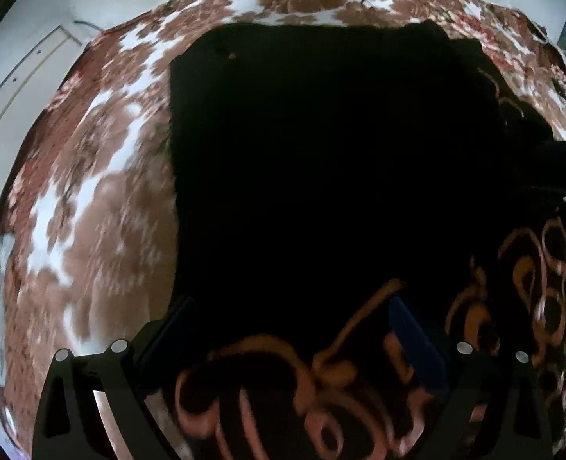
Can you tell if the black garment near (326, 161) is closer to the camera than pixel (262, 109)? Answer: Yes.
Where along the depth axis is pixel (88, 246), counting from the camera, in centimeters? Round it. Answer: 21 cm.
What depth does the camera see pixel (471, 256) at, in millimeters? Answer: 152 mm.
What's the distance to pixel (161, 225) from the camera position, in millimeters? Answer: 211 mm.
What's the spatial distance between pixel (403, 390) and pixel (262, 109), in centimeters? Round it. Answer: 28 cm.
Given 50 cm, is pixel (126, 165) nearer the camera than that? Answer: Yes.
